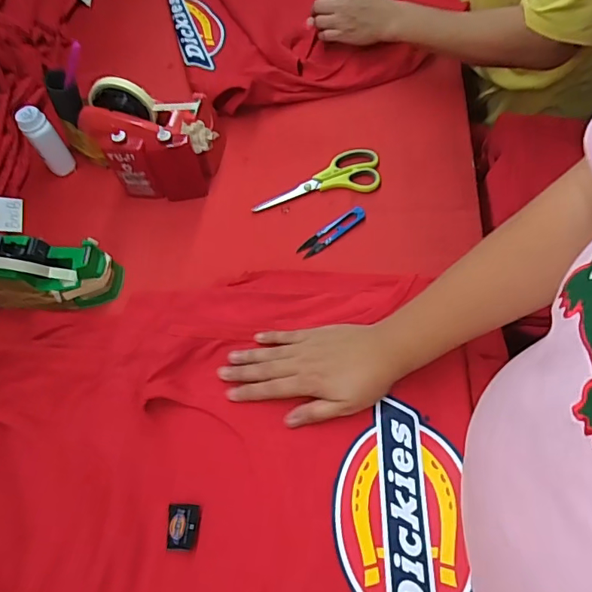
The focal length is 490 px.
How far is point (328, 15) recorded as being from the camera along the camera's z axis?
72.7 cm

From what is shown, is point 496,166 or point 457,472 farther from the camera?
point 496,166

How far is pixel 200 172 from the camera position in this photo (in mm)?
669

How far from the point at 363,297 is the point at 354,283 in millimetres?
28

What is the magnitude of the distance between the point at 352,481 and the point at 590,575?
0.293 meters

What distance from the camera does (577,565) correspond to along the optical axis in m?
0.226

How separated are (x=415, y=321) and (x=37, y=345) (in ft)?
1.393

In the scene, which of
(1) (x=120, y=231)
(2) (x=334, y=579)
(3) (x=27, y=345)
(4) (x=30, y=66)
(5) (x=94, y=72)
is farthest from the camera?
(5) (x=94, y=72)

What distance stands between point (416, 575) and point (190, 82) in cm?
72.7

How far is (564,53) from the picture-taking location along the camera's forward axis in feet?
2.172

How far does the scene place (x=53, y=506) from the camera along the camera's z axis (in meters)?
0.495

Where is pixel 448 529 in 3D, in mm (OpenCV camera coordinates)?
(143, 219, 458)

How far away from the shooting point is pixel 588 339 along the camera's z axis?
223 millimetres

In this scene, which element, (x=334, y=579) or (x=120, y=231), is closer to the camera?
(x=334, y=579)

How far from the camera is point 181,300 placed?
1.917 feet

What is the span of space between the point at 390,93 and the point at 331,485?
1.907ft

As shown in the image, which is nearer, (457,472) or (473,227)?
(457,472)

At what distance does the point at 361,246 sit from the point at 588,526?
1.453 ft

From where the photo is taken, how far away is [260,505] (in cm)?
48.6

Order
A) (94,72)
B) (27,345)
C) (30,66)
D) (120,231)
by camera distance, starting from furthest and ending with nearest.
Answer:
(94,72) → (30,66) → (120,231) → (27,345)

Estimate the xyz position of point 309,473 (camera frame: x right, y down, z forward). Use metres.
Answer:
(0.014, 0.180, 0.496)

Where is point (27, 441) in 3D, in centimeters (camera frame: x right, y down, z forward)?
(-29.0, 15.8, 52.7)

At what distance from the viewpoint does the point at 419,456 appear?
0.495 metres
